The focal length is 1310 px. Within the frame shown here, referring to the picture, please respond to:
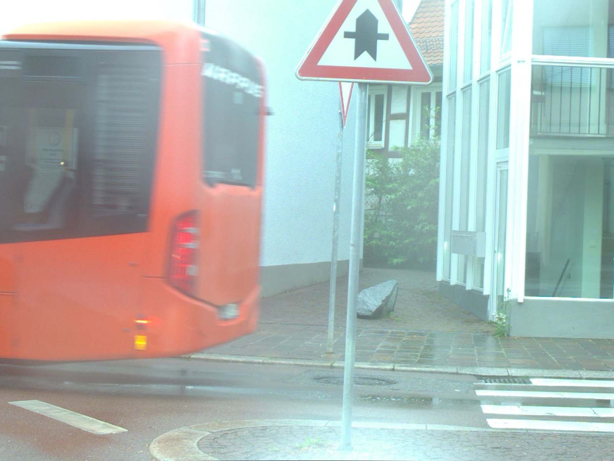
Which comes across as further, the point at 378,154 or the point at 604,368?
the point at 378,154

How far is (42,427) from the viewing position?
31.4ft

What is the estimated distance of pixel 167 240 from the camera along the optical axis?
10.3 m

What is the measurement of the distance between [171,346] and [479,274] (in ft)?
29.6

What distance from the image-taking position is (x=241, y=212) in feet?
33.8

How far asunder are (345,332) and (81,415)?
7032 mm

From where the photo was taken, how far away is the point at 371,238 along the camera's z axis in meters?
24.5

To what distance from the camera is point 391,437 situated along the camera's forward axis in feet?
28.4

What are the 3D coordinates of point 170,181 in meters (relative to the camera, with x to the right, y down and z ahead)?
(-1.09, -0.39, 10.42)

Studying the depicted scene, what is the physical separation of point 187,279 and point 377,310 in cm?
757

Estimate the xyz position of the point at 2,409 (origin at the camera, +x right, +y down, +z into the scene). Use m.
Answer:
(-2.34, 1.37, 10.08)

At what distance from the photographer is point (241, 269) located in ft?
34.1

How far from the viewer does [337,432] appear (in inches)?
342

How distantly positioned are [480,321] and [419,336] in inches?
72.5

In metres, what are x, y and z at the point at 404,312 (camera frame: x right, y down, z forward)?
(1.31, 1.10, 17.74)

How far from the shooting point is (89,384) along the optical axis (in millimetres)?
10648

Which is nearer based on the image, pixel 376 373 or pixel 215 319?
pixel 215 319

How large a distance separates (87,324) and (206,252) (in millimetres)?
1125

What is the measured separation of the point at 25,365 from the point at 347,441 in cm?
323

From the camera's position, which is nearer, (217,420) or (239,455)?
(239,455)

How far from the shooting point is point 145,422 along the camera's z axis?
9.38 metres

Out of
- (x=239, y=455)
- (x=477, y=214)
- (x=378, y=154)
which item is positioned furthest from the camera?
(x=378, y=154)

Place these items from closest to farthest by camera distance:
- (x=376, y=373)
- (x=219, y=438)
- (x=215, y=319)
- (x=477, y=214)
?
(x=219, y=438), (x=215, y=319), (x=376, y=373), (x=477, y=214)
